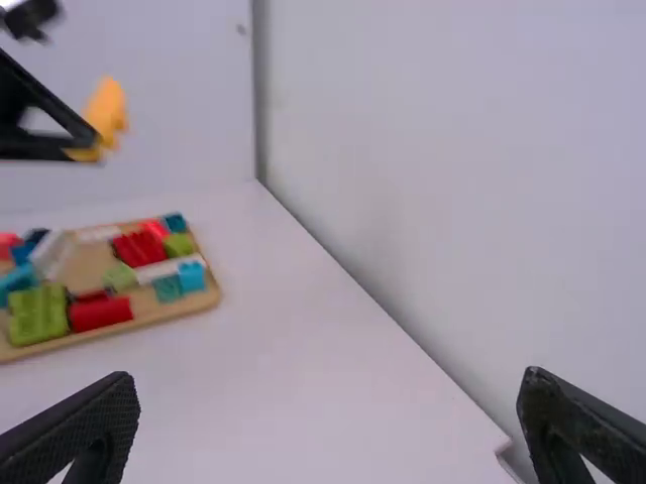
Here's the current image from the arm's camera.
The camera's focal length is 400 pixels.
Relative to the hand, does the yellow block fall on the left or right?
left
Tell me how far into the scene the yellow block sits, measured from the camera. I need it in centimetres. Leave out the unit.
29.4
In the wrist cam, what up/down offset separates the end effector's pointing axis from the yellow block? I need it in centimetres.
up 3.3
